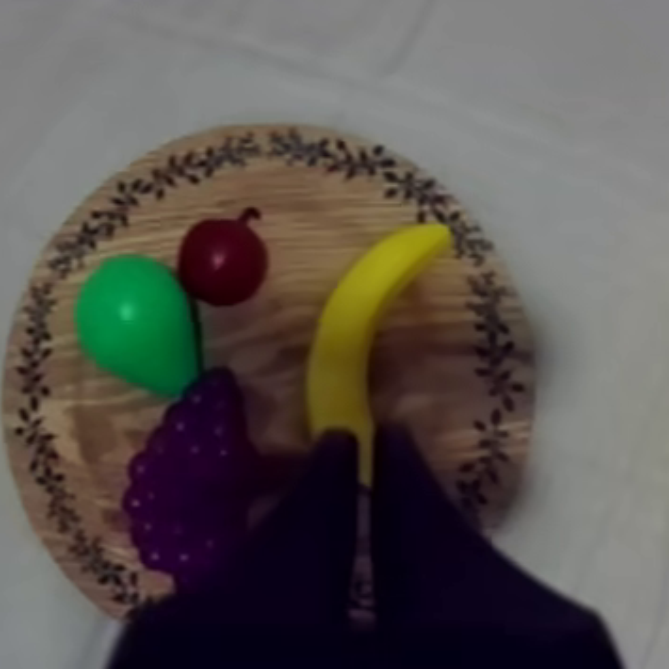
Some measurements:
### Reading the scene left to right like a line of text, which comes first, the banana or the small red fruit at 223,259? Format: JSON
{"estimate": "the small red fruit"}

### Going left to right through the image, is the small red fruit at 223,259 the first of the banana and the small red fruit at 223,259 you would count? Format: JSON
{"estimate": "yes"}

